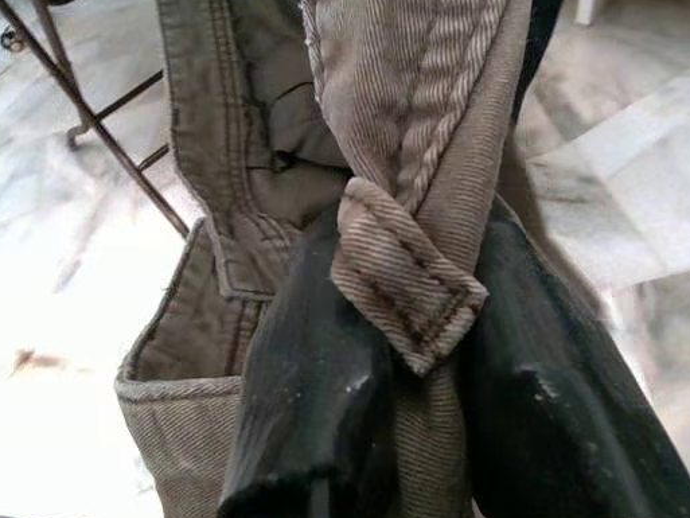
Find the distance between the spot at pixel (195, 390) and the camera.
[A] 37.8 centimetres
[B] 9.1 centimetres
[C] 18.5 centimetres
=> B
How far does the camera sit from the spot at pixel (431, 476)?
[A] 3.2 centimetres
[B] 0.9 centimetres
[C] 6.2 centimetres
[D] 1.7 centimetres
=> C
Compared with the spot at pixel (451, 241), is the spot at pixel (681, 310) farther from the camera?
[A] No
[B] Yes
=> B
Estimate depth: the spot at pixel (67, 413).
[A] 416.0 centimetres
[B] 97.4 centimetres
[C] 201.3 centimetres
=> B
Compute the depth of the spot at pixel (18, 384) in camera coordinates.
[A] 104.3 centimetres
[B] 47.8 centimetres
[C] 21.9 centimetres
=> A
Taking depth into account, what's the distance between the spot at pixel (451, 241) and the spot at pixel (681, 310)?
[A] 43.3 centimetres
[B] 199.6 centimetres
[C] 93.0 centimetres
=> C
